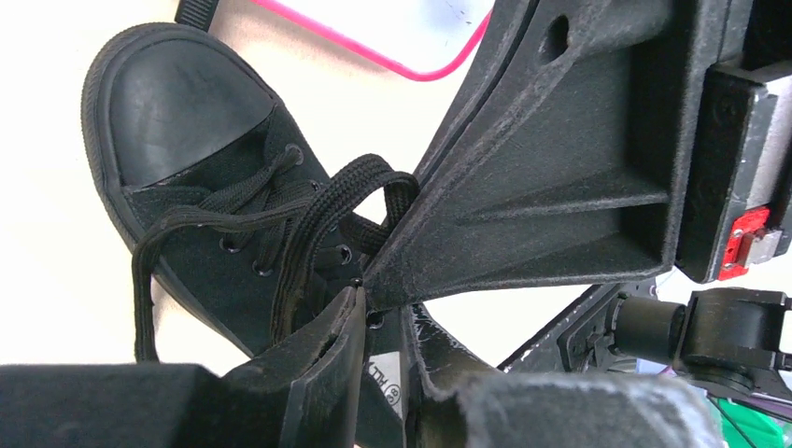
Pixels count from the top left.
<question>How far is it, along the gripper's heading, from the fingertips to the shoe at pixel (210, 176), in cm? No need to be exact.</question>
<answer>To be level with the shoe at pixel (210, 176), the gripper must still advance 4 centimetres.</answer>
<question>So is the shoe at pixel (210, 176) left of the fingers, or right of them?</question>
<answer>The lateral correction needed for the shoe at pixel (210, 176) is to the left.</answer>
